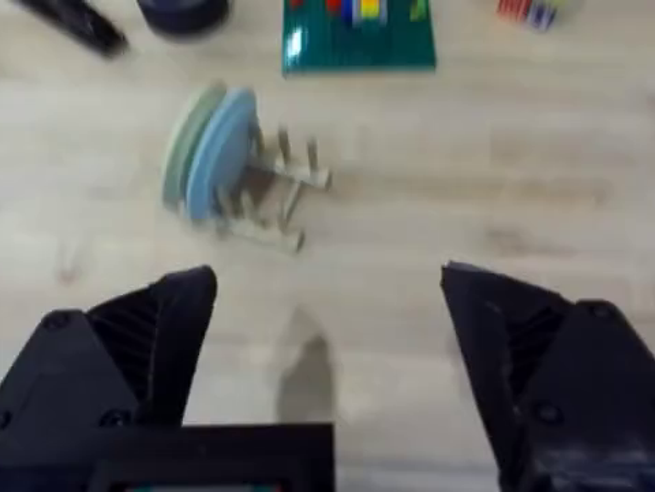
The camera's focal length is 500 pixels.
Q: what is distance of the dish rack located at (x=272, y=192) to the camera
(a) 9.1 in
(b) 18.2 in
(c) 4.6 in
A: b
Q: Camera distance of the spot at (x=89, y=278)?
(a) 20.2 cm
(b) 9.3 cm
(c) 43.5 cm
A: c
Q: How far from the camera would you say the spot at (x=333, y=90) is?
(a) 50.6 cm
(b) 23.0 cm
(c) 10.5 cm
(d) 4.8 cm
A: a
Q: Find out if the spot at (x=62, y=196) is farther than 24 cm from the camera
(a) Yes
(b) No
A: a
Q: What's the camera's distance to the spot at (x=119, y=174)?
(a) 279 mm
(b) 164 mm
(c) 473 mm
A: c
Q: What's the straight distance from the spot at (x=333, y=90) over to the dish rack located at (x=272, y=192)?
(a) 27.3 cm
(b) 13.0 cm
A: b
